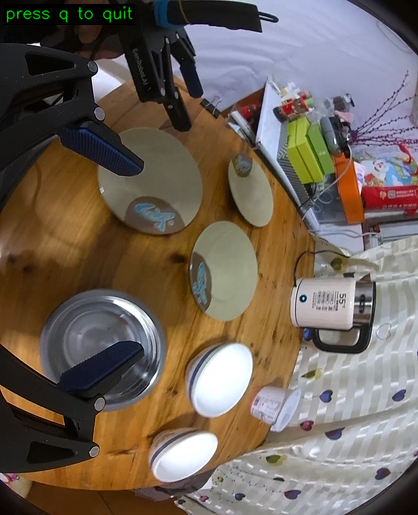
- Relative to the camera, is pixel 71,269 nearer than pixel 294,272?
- yes
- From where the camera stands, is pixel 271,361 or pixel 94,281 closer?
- pixel 94,281
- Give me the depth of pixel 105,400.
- 0.146 m
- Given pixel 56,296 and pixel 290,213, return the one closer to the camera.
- pixel 56,296
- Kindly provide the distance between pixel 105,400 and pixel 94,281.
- 0.129 m
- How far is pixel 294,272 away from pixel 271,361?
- 0.248 m
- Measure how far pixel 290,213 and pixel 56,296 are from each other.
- 0.564 m
